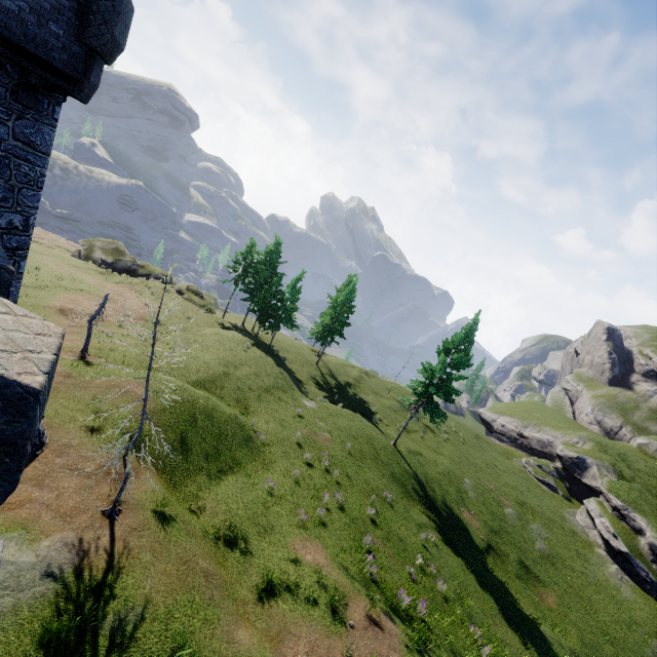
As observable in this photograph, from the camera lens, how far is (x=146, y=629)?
30.9 feet

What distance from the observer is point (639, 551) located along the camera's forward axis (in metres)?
31.6

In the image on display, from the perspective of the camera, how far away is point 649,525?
32.6 meters

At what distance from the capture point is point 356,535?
1862cm

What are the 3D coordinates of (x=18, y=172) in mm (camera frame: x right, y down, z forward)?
(-8988, -4516, 9539)

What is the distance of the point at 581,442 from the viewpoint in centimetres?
4706

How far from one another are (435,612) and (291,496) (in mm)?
9550

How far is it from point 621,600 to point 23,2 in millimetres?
49738

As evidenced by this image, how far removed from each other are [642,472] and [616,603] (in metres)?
20.6

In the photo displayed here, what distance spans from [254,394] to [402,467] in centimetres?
1520

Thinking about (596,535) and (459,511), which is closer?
(459,511)

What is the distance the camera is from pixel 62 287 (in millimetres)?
34562

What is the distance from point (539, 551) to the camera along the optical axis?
30.6 m

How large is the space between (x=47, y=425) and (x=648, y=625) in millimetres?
45198

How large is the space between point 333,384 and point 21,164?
125ft

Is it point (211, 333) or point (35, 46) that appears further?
point (211, 333)

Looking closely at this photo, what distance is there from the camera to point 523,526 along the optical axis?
32.7 metres

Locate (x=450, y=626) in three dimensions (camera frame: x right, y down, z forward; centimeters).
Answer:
(628, 1540, 1697)

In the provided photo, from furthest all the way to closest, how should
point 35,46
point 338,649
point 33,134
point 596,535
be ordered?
point 596,535 > point 338,649 > point 33,134 > point 35,46

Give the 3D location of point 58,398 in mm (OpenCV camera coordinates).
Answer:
(-12937, 3363, 15711)

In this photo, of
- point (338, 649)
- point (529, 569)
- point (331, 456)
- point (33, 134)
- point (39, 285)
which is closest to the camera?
point (33, 134)

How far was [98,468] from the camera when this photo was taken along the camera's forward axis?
1309cm
